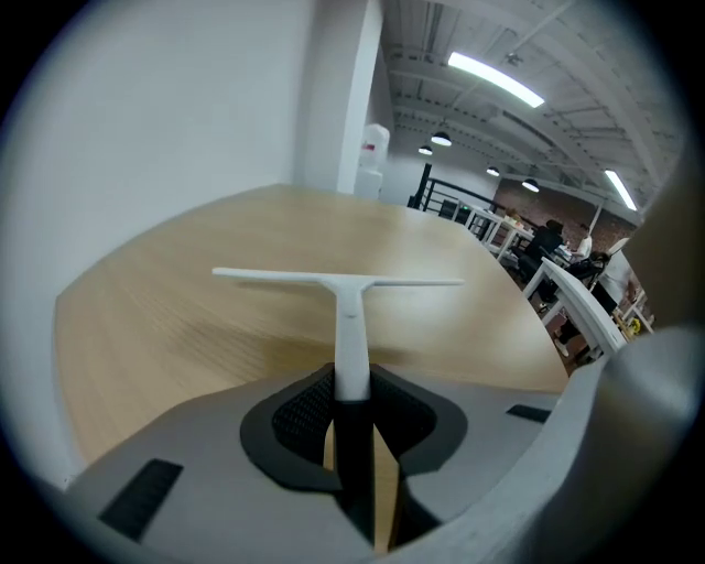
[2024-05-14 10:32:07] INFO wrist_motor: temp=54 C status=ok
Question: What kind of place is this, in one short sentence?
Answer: It's an indoor open workspace with people sitting at desks in the background.

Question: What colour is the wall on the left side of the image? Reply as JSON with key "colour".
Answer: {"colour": "white"}

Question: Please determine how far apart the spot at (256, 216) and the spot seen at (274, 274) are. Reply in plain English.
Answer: Approximately 28.5 centimeters.

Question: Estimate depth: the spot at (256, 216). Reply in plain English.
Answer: Its depth is about 39.3 centimeters.

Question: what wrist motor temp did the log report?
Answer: 54 C

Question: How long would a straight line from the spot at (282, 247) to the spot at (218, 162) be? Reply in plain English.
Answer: About 53.8 centimeters apart.

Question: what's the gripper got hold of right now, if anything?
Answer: a white T-shaped tool, like a squeegee

